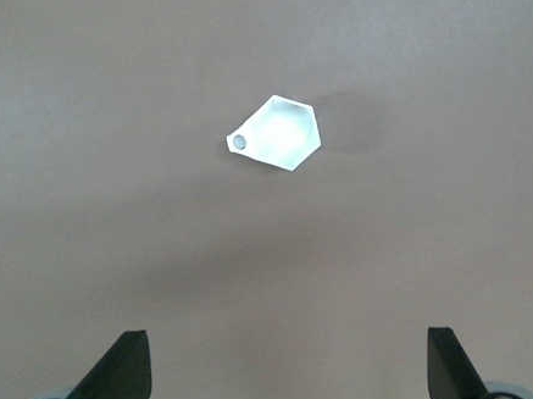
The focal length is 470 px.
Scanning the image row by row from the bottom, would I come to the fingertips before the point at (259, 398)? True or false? False
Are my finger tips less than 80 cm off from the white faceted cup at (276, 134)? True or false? True
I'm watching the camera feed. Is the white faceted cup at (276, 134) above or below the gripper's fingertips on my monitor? Above
